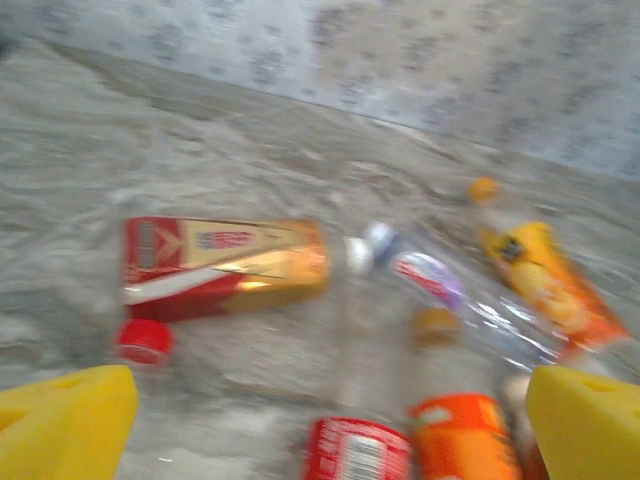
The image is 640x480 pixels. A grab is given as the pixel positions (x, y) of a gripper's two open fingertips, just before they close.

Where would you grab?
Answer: [[342, 250], [354, 292]]

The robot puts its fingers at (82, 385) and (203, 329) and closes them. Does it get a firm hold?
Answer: Yes

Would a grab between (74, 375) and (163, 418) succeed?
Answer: No

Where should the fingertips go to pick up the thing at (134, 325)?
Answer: [[104, 383], [178, 324]]

